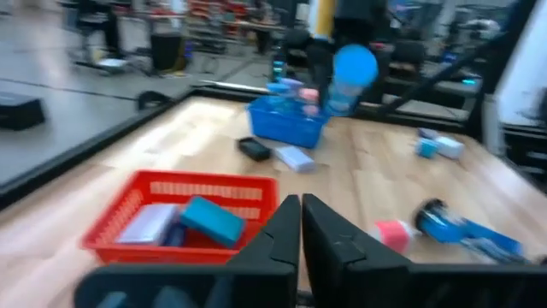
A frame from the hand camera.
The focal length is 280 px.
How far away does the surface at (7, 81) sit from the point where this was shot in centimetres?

316.6

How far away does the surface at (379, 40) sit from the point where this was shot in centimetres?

35.3

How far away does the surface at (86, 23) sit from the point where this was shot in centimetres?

367.6

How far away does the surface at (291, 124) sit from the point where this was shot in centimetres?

51.5

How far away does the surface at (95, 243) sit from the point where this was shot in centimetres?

21.6

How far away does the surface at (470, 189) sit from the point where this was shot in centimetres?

44.8

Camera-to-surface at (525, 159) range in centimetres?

68.8

